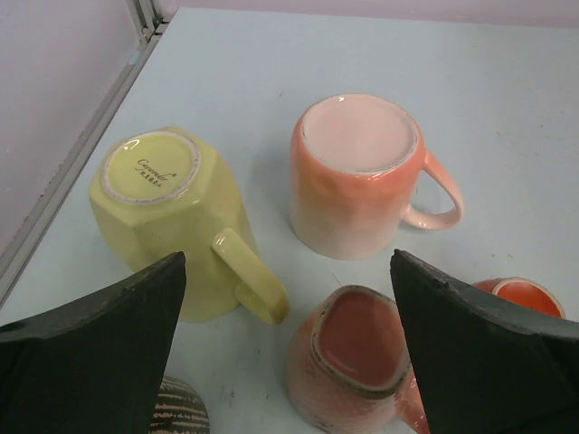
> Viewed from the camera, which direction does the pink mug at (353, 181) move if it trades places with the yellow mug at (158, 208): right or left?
left
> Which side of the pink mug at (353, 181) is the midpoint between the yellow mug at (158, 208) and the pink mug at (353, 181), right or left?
left
